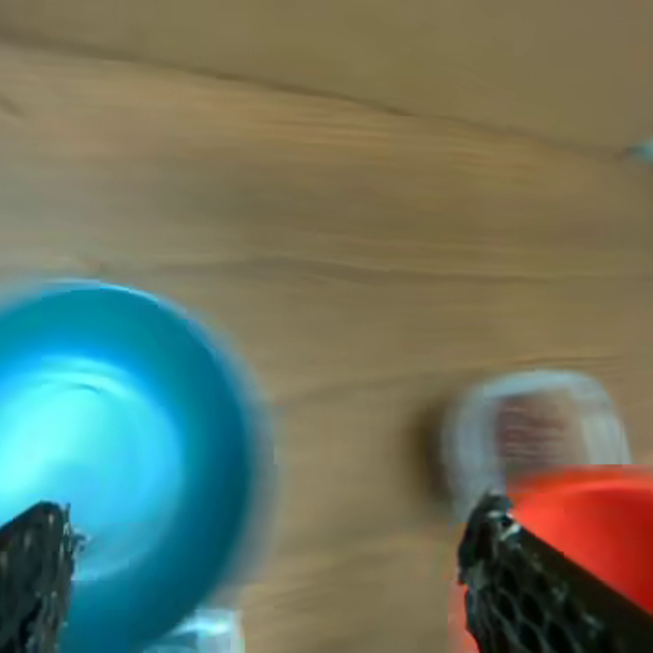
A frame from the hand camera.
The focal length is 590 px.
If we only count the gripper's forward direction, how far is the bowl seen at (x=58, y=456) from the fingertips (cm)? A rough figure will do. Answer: approx. 18 centimetres
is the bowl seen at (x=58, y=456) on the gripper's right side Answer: no
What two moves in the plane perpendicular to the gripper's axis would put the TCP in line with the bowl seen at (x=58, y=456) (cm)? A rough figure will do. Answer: 11 centimetres to the left; 12 centimetres down
